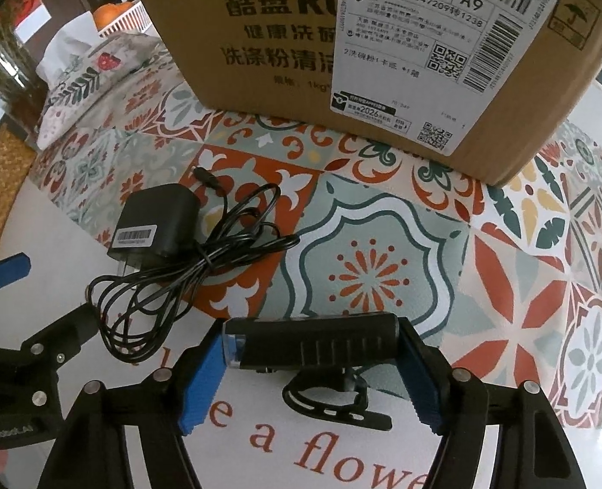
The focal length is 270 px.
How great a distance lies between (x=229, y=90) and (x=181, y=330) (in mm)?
156

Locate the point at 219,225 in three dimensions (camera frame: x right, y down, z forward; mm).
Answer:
(-42, -10, 133)

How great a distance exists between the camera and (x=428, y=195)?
0.457 feet

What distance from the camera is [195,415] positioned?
66 mm

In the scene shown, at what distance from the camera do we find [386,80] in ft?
0.339

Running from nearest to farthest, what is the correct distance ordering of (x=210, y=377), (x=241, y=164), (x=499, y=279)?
(x=210, y=377) < (x=499, y=279) < (x=241, y=164)

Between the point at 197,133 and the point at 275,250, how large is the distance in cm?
12.0

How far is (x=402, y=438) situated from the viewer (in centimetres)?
9.9

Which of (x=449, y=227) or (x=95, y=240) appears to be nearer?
(x=449, y=227)

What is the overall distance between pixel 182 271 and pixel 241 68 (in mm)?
120

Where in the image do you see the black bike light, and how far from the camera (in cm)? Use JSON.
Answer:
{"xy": [312, 346], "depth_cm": 9.8}

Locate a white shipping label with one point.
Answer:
(445, 21)

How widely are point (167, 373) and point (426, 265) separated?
12.6 cm

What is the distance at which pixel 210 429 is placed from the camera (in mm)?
113

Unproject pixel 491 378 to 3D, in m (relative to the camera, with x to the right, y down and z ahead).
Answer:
(0.101, 0.071, 0.100)

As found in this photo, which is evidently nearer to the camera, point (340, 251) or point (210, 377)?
point (210, 377)

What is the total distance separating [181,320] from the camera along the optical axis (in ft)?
0.442

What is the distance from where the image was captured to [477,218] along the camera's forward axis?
5.12 inches

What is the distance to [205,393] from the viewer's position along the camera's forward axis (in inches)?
3.04
